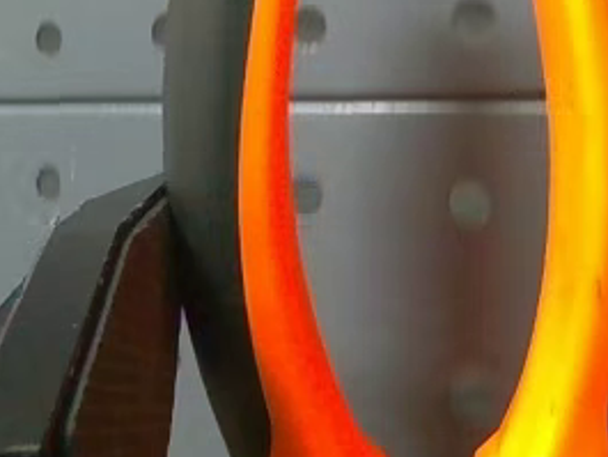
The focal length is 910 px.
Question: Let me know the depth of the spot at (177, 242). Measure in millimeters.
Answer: 89 mm

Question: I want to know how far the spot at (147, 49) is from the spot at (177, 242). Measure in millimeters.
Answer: 55 mm

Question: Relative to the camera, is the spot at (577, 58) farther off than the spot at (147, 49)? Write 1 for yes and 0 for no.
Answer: 0

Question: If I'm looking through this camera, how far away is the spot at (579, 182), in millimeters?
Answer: 85 mm

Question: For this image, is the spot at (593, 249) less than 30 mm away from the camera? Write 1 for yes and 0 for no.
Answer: 0

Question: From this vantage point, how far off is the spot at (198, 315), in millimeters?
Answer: 89 mm

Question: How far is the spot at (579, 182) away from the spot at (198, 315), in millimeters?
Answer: 39 mm

